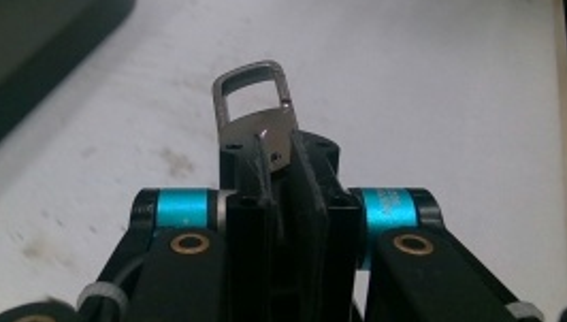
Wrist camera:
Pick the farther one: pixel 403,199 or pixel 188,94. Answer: pixel 188,94
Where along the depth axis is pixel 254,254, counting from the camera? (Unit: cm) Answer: 8.5
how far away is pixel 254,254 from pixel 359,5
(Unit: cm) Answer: 30.8
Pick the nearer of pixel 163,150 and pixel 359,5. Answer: pixel 163,150
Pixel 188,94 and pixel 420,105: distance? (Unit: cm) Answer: 13.4
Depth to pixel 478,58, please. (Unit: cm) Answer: 31.0
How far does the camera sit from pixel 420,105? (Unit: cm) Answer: 27.4
